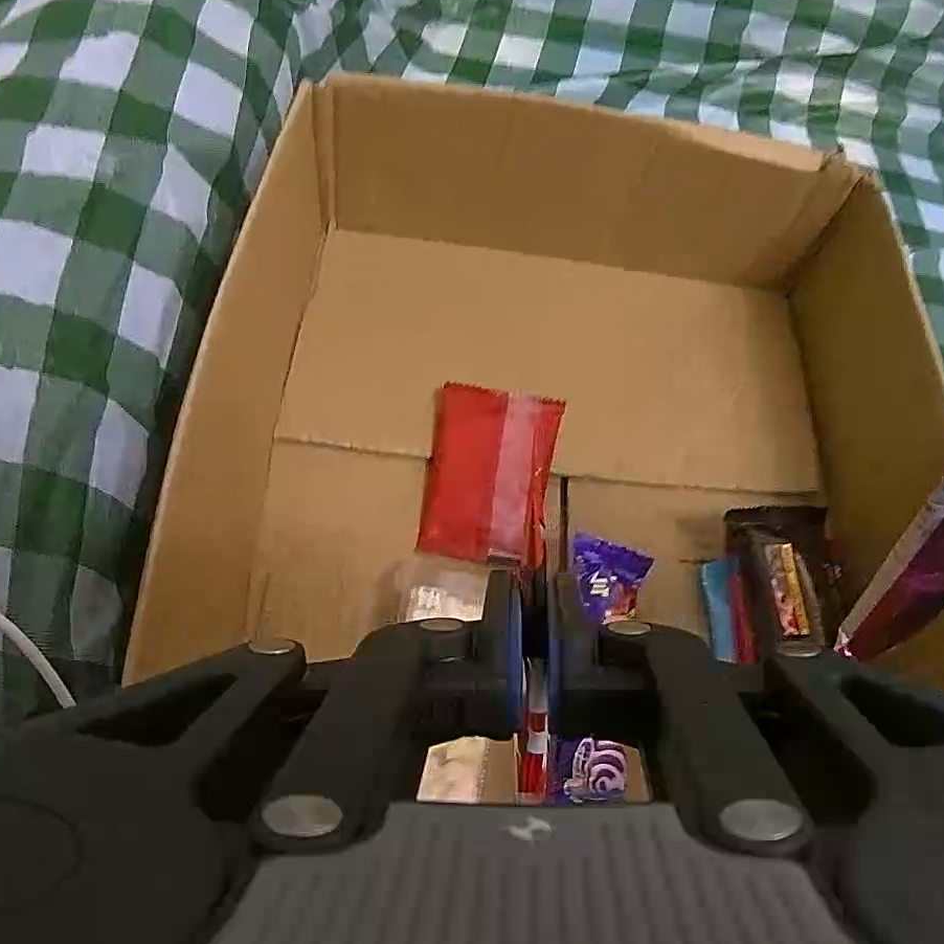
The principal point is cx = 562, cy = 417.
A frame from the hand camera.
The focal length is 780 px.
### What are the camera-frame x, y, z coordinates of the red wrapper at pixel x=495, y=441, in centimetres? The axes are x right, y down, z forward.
[-1.7, 1.8, 33.9]

